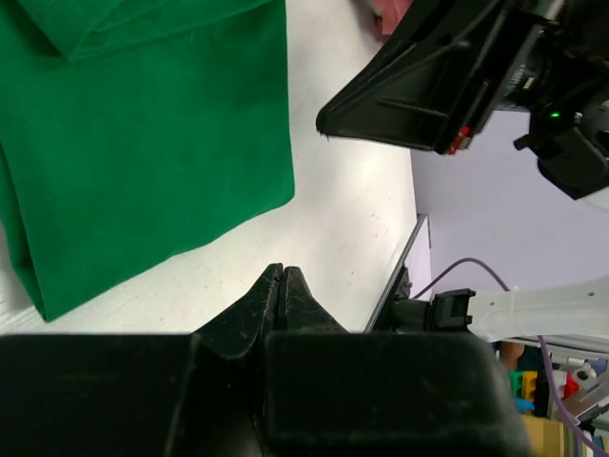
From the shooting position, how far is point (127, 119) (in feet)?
0.66

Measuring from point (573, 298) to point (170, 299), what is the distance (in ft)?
1.55

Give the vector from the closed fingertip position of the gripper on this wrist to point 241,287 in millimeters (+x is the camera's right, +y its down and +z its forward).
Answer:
(-41, 28, 158)

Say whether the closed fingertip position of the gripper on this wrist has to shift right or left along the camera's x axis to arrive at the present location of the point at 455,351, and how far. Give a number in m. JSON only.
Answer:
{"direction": "right", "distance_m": 0.020}

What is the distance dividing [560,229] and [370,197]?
0.46 m

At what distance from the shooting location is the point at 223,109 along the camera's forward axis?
0.859 ft

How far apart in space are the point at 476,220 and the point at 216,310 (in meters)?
0.70

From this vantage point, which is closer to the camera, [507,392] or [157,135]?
[507,392]

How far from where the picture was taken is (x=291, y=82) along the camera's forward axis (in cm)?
35.5

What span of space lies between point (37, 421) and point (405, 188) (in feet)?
2.38

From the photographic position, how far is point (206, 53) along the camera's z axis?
24.0 centimetres

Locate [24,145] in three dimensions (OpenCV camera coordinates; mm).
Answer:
(-115, -37, 156)

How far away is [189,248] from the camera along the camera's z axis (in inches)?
9.20

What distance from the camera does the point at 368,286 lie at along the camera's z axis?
1.856 ft

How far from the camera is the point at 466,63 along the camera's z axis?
0.704 feet

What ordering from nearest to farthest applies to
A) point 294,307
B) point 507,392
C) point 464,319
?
point 507,392
point 294,307
point 464,319

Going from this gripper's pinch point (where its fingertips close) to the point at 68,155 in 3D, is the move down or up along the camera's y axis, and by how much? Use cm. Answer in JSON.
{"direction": "up", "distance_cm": 5.2}

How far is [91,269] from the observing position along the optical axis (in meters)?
0.18

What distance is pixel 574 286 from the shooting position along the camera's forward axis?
0.46 m

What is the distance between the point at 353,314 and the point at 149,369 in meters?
0.50

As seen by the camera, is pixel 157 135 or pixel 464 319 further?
pixel 464 319

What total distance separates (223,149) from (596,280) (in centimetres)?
46.8

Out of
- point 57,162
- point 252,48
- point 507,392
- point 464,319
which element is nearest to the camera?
point 507,392

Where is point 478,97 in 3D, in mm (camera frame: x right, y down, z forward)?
(108, -80, 220)

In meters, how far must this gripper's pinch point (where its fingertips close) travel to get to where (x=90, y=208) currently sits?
0.11

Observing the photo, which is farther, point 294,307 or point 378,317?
point 378,317

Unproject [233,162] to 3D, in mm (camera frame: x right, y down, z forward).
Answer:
(-47, -51, 274)
